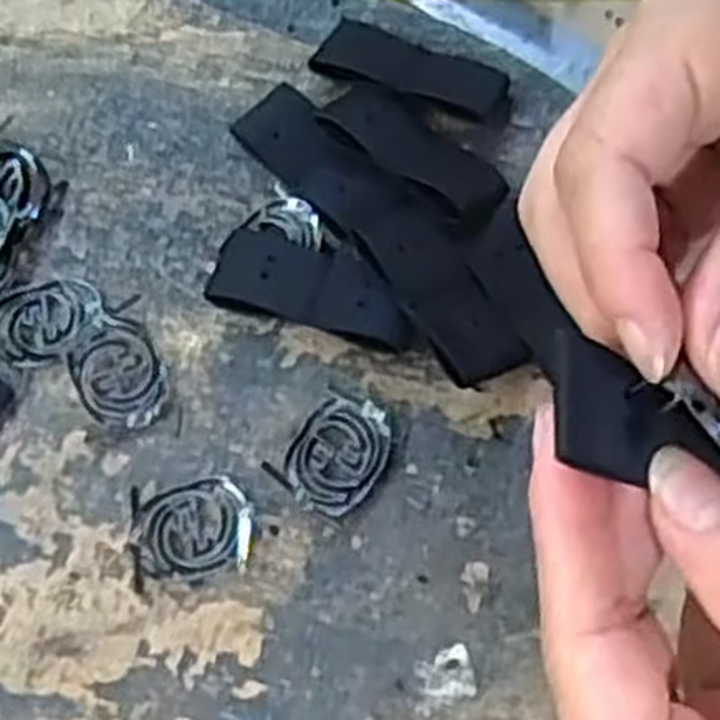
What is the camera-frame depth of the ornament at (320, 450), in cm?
32.5
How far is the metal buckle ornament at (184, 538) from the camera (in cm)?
31.9
